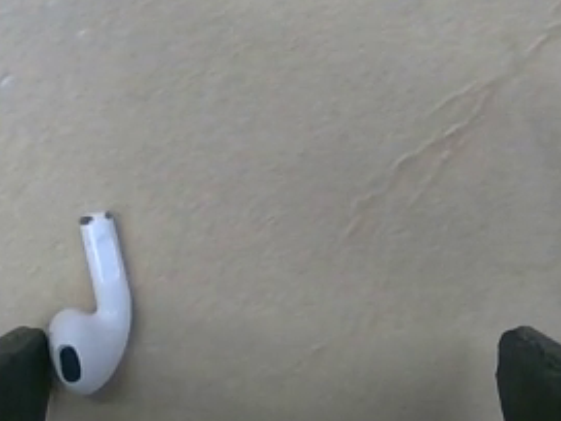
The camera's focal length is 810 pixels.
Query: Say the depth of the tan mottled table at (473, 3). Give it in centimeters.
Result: 15.8cm
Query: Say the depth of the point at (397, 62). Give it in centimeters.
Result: 15.7cm
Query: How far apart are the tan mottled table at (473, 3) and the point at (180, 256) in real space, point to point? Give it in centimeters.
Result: 7.4cm
